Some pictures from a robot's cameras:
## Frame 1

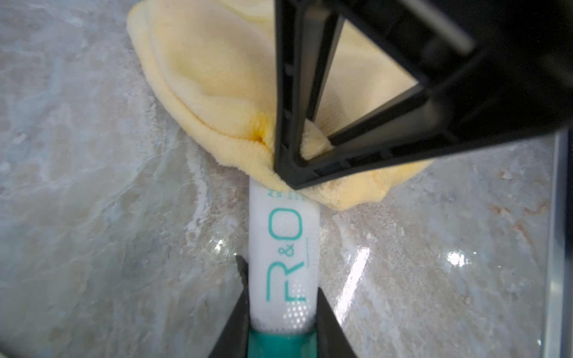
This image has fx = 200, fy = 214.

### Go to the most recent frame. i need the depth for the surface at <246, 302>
about 8.1 cm

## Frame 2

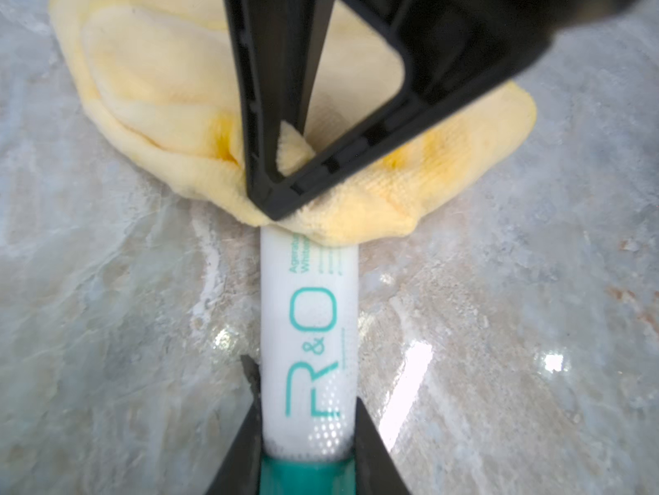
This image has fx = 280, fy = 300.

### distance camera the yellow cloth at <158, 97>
about 10.3 cm

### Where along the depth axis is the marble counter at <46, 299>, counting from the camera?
about 9.4 cm

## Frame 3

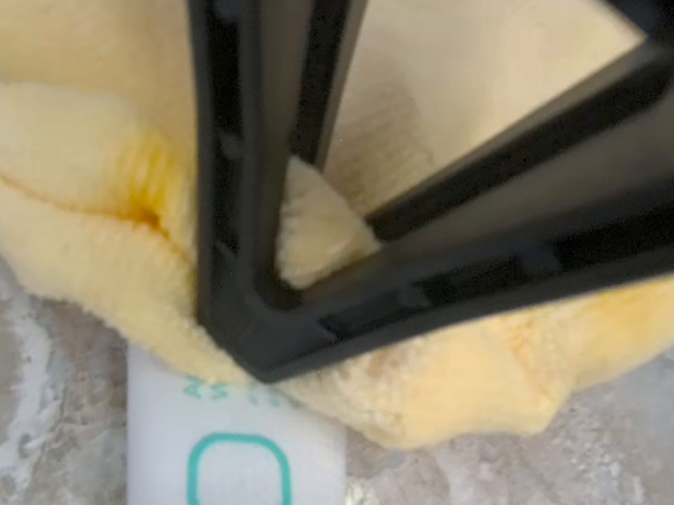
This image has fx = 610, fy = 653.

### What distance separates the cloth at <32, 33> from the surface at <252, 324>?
about 6.2 cm

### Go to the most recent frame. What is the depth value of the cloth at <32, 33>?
about 10.3 cm

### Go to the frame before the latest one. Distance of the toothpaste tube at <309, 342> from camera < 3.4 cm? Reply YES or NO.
NO

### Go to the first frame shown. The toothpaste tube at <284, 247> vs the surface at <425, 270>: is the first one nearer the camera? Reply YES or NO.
YES

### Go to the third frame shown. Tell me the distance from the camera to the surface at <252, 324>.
about 8.4 cm

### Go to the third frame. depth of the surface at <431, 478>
about 11.8 cm

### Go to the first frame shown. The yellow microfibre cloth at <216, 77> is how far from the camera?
about 10.3 cm

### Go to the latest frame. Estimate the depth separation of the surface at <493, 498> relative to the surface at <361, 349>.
about 4.0 cm

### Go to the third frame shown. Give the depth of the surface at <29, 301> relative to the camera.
about 10.9 cm

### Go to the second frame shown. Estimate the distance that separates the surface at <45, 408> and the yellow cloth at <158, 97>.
about 10.9 cm

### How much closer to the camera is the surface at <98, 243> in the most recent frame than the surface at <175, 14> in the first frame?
2.0 cm

